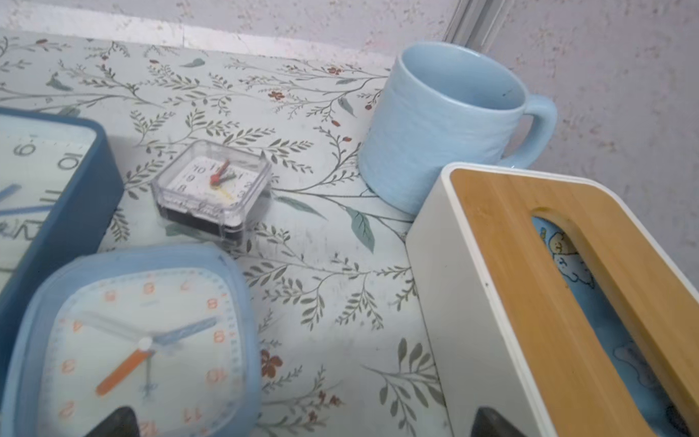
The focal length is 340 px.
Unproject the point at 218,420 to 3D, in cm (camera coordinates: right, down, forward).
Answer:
(-5.2, 7.5, 12.7)

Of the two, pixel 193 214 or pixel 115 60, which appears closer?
pixel 193 214

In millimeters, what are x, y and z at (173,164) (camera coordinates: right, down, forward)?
(-109, -31, 200)

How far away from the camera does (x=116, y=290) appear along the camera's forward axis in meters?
0.15

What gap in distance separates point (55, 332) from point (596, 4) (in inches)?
17.07

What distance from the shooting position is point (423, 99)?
0.23 m

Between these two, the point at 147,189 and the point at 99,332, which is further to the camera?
the point at 147,189

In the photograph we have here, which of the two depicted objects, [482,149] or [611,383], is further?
[482,149]

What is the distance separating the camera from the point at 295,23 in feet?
1.36

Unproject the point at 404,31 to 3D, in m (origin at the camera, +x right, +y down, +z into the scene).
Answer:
(0.067, -0.220, 0.457)

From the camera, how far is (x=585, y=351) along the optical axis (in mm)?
162

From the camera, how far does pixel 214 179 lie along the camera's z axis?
209 mm

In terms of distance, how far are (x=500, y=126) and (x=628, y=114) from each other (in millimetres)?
135

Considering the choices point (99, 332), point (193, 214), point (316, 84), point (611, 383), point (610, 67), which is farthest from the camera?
point (316, 84)

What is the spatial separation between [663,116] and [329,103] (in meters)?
0.26

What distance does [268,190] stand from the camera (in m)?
0.25

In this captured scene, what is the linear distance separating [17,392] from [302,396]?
11.5 cm

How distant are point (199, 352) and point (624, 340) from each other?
0.21 meters

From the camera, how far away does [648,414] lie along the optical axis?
0.554 feet

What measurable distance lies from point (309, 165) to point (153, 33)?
0.26m

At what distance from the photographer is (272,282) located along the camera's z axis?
0.664ft

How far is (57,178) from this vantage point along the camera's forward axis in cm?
17.1

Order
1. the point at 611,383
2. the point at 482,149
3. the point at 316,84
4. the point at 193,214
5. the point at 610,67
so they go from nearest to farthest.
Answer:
the point at 611,383, the point at 193,214, the point at 482,149, the point at 610,67, the point at 316,84
